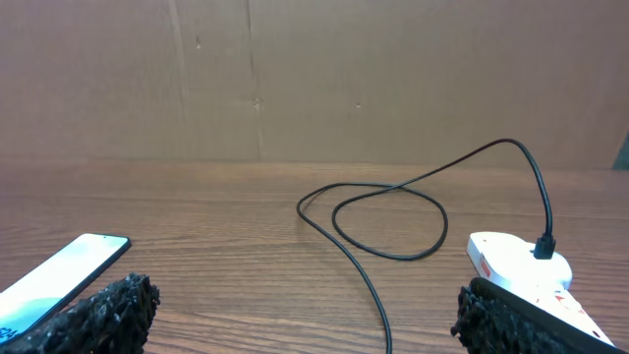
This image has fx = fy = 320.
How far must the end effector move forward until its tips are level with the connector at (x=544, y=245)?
157 mm
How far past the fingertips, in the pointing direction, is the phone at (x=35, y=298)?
168 mm
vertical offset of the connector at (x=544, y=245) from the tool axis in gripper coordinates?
Down 100 mm
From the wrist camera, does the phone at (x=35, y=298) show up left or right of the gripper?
Left
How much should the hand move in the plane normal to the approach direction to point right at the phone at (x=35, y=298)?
Left 283 mm, down 177 mm
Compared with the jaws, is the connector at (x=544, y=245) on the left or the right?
Right
